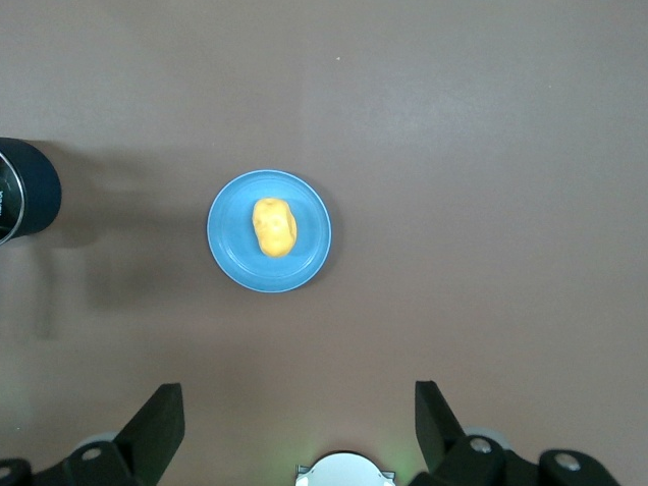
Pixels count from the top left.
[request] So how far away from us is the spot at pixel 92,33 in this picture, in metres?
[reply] 0.600 m
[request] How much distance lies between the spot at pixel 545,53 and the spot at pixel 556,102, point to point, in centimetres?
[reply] 7.1 cm
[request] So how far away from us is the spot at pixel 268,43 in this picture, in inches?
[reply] 23.1 in
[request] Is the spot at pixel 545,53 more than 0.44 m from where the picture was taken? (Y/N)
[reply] Y
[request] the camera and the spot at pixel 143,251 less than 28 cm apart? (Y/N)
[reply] N
